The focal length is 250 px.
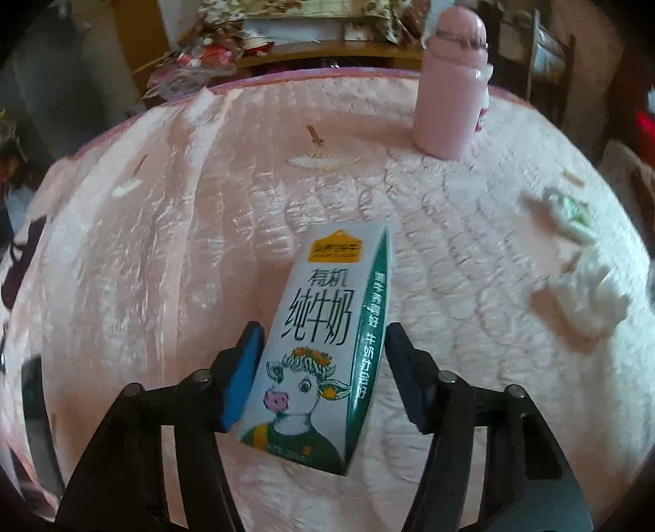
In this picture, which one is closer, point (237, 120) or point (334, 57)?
point (237, 120)

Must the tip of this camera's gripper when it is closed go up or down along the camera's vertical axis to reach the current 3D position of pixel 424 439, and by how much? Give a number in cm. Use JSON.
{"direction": "down", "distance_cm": 5.8}

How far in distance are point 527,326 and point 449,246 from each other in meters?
0.085

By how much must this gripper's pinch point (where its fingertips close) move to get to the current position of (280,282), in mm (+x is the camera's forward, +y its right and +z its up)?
(31, -28, 25)

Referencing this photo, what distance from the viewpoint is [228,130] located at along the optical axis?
29.5cm

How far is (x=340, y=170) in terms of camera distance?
222mm

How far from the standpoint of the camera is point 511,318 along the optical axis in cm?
13.6

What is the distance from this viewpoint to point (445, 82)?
16.2 cm

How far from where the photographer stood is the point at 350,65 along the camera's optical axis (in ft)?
3.292

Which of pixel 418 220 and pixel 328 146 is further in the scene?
pixel 328 146

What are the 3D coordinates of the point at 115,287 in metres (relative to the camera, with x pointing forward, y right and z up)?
(0.167, -0.186, -0.018)

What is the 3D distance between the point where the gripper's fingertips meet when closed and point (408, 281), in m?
0.066

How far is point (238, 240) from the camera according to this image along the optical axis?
0.600 ft

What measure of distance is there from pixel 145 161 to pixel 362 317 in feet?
1.263

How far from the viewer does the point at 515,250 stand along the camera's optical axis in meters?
0.165

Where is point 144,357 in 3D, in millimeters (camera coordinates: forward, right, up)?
(133, -124, -63)

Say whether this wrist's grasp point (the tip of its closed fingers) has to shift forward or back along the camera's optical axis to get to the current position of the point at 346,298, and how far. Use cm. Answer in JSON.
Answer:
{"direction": "back", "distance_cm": 2.4}

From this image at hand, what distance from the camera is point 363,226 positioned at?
0.438ft

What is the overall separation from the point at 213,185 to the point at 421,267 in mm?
203

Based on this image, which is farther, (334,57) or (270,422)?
(334,57)

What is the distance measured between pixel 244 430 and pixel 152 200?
0.257 metres

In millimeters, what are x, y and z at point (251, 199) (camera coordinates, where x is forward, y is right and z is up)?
(207, -63, 58)

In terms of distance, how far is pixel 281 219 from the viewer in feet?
0.627

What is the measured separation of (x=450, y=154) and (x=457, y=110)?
5.2 cm

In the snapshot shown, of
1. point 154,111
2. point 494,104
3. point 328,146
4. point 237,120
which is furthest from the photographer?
point 154,111

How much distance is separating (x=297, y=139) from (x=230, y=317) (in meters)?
0.209

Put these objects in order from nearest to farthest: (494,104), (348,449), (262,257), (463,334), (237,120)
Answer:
(348,449)
(463,334)
(262,257)
(237,120)
(494,104)
